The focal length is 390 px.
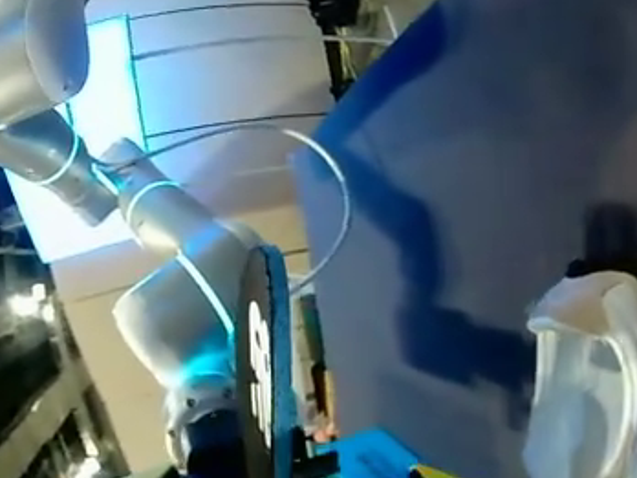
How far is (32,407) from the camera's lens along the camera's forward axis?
3.85 meters

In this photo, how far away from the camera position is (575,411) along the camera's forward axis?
20.3 cm

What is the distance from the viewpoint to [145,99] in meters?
1.91

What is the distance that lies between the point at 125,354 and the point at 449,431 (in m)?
2.13

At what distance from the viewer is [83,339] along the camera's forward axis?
76.83 inches

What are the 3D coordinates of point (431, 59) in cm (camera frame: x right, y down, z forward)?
(13.5, -22.2, 42.1)

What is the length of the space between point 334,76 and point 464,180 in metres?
2.12

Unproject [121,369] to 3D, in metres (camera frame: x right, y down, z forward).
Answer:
(-1.221, 0.759, 2.071)

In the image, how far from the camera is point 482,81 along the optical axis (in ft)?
1.16

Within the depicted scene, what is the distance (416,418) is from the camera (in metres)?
0.57

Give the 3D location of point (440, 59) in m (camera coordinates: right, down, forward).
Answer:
(0.141, -0.216, 0.406)

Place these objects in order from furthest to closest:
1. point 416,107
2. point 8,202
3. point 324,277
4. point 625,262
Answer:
point 8,202 → point 324,277 → point 416,107 → point 625,262

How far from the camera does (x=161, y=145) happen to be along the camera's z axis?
6.518 feet

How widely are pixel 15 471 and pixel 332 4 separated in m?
5.63

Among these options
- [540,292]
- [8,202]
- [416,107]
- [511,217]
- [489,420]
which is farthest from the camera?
[8,202]

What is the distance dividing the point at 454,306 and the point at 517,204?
0.557 feet

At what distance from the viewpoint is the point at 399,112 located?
51.3 centimetres

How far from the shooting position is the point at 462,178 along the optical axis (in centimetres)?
41.7

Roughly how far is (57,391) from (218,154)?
16.390 ft

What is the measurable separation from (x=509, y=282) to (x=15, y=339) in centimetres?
572.6

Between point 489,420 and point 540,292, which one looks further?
point 489,420

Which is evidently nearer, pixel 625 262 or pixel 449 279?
pixel 625 262

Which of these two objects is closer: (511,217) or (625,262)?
(625,262)
